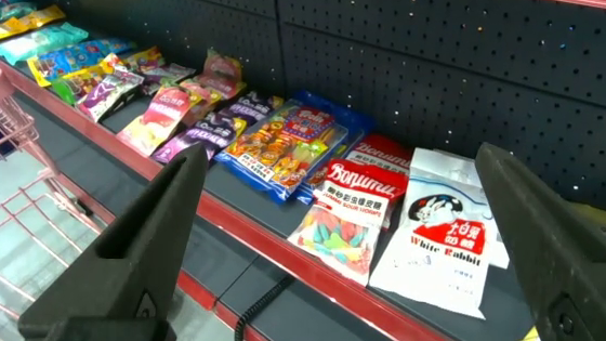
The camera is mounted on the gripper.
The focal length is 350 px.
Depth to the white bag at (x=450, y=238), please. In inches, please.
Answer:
~18.4 inches.
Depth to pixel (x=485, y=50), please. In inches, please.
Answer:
~18.9 inches.
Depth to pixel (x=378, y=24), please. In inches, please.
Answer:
~21.7 inches.
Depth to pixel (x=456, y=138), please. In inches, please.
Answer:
~23.5 inches.
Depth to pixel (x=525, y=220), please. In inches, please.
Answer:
~3.7 inches.
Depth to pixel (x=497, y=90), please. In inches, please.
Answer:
~19.9 inches.
